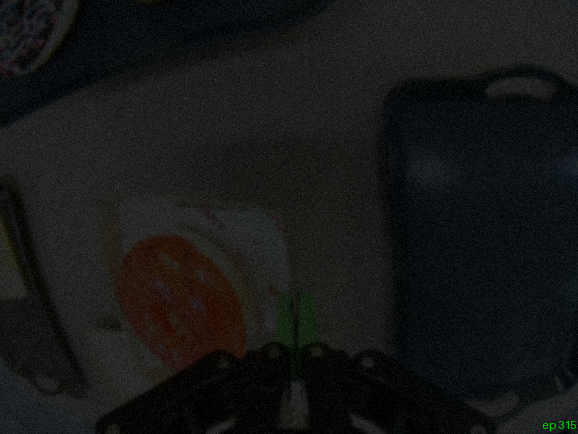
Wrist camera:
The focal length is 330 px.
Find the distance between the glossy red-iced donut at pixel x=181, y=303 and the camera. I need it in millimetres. 149 millimetres
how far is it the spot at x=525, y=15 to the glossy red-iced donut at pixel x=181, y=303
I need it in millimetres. 386 millimetres
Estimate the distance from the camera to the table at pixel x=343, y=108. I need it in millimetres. 277 millimetres
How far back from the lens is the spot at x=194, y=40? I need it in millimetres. 259 millimetres
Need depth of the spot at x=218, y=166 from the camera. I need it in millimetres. 308 millimetres
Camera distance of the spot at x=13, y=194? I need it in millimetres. 352 millimetres
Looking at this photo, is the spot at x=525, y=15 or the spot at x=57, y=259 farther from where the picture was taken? the spot at x=57, y=259
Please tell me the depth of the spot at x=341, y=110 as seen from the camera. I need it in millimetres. 277 millimetres
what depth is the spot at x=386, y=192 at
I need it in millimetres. 292 millimetres
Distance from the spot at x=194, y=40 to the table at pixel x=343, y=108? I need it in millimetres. 152 millimetres
